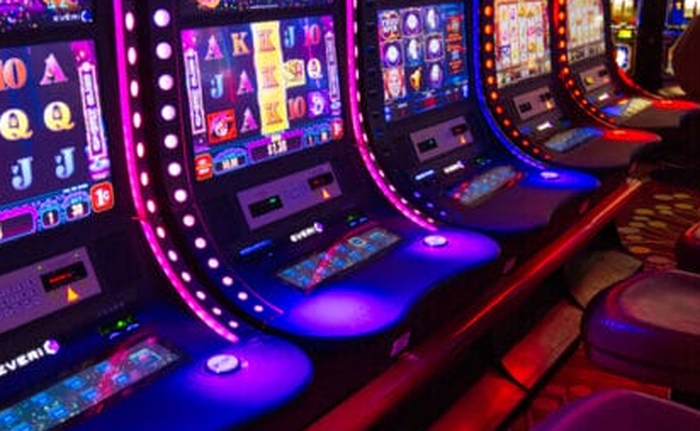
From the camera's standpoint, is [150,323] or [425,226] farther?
[425,226]

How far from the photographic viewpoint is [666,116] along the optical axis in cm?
458

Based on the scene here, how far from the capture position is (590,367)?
349 centimetres

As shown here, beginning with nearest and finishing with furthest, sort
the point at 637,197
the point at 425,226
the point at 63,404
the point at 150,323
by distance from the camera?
the point at 63,404 < the point at 150,323 < the point at 425,226 < the point at 637,197

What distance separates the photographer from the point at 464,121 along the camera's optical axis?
3408 millimetres

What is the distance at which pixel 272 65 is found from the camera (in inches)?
92.7

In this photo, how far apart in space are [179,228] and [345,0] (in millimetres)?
1001

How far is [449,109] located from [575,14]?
1.71 m

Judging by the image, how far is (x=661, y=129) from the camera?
4495 millimetres

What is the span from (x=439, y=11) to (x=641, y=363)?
5.14ft

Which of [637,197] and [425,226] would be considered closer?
[425,226]

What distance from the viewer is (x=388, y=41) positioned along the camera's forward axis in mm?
2946

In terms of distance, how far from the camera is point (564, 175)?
131 inches

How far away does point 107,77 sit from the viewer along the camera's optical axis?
1.79 metres

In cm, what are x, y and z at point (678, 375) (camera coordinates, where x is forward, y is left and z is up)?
(220, -77, -37)

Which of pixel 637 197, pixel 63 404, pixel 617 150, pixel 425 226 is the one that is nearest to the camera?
pixel 63 404

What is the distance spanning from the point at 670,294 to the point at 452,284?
24.0 inches

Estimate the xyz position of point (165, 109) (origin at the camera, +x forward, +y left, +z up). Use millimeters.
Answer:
(1946, 410, 238)

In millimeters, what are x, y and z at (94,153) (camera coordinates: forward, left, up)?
(1778, 519, 128)

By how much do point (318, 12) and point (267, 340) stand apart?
1.09 m

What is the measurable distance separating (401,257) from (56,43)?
1.06 metres

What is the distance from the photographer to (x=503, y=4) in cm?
379

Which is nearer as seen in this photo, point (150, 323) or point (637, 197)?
point (150, 323)
